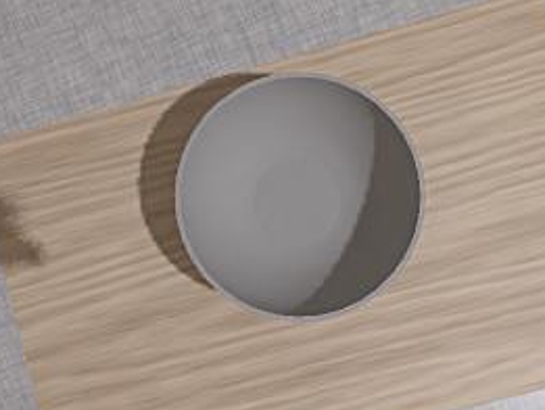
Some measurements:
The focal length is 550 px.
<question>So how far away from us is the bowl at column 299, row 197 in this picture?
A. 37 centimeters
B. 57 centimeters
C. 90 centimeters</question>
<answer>A.</answer>
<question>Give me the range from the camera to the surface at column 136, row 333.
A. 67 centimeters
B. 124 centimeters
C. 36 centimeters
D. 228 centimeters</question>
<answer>C.</answer>
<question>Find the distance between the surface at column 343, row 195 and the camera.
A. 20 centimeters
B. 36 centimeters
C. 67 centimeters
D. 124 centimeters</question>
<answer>B.</answer>
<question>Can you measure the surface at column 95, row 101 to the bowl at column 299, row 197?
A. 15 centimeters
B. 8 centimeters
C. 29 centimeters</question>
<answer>A.</answer>
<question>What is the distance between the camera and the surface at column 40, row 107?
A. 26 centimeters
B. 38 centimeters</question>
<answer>B.</answer>
